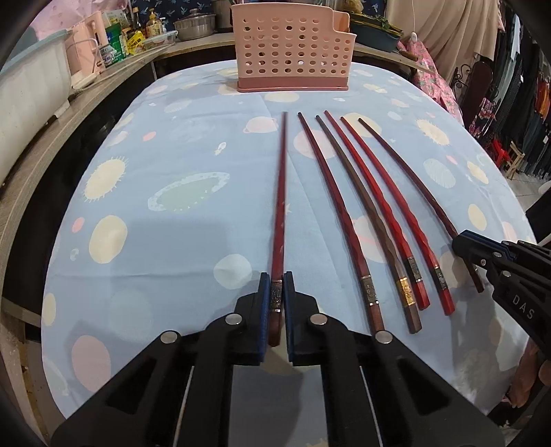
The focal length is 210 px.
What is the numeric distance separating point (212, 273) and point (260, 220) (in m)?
0.051

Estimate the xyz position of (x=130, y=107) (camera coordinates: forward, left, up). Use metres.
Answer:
(0.285, 0.277, 0.219)

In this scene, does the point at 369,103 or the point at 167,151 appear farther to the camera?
the point at 369,103

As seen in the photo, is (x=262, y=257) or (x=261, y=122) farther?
(x=261, y=122)

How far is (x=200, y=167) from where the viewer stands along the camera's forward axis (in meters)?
0.183

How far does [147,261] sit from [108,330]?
2.54 inches

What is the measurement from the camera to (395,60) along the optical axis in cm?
53.5

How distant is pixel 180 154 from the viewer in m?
0.195

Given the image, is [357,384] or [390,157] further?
[390,157]

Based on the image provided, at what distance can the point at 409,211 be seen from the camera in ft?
0.511

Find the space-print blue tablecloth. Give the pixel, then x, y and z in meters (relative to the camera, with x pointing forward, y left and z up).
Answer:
(172,144), at (0.205, 0.116, 0.087)

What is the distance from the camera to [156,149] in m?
0.202

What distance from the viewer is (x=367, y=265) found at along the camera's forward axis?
13.2 cm

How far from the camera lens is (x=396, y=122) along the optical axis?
242 mm

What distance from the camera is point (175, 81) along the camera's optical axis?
0.337 metres

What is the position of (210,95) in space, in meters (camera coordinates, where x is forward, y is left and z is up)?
(0.274, 0.102, 0.198)

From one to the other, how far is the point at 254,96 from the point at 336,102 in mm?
119

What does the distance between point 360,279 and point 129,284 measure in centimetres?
16.2
